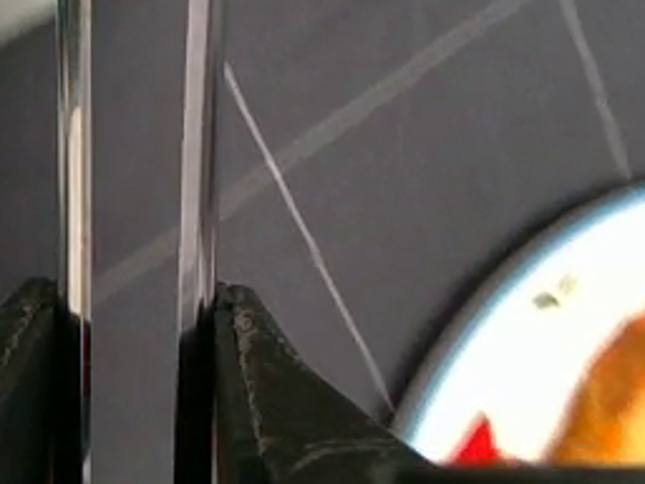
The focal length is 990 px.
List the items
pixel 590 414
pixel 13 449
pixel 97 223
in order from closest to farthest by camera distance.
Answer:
pixel 13 449 → pixel 97 223 → pixel 590 414

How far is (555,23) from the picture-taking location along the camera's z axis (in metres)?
0.276

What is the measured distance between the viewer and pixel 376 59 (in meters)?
0.251

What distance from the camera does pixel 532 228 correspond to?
0.951 feet

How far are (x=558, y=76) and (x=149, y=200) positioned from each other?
12.2cm

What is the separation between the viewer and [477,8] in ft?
0.861

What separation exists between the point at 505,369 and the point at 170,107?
0.414 feet

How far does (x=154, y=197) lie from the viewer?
23.0 cm

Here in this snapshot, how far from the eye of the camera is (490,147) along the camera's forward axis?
10.84 inches

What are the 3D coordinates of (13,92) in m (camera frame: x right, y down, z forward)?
(-0.067, -0.033, 0.207)

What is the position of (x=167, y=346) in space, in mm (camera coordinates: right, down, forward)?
(-38, 26, 242)

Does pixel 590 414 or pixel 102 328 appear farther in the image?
pixel 590 414

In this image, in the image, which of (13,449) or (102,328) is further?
(102,328)

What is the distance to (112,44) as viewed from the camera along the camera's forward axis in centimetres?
21.6

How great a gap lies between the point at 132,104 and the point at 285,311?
0.069 m

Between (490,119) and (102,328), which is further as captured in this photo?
(490,119)

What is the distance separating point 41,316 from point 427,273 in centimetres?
16.4

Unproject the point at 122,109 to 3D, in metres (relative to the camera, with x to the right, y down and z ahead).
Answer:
(-0.046, -0.030, 0.221)

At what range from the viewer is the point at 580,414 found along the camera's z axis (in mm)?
302

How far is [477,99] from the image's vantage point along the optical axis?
0.269m

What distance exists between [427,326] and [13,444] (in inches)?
7.51

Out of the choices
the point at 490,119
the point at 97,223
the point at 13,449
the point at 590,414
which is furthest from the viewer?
the point at 590,414

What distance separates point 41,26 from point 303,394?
13.6cm
